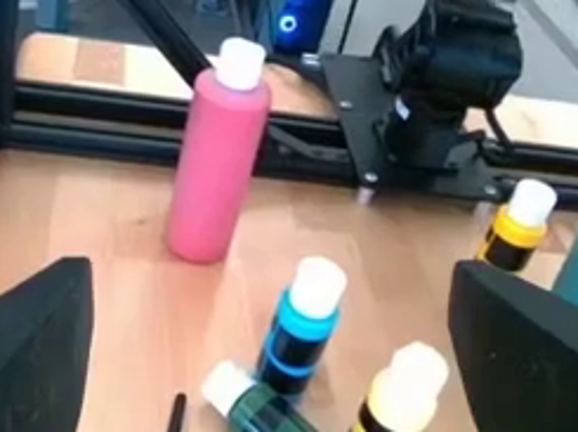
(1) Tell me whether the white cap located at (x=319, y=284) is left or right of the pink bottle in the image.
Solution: right
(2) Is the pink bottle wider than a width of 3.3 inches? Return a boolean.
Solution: false
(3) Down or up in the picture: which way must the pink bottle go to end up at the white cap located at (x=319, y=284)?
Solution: down
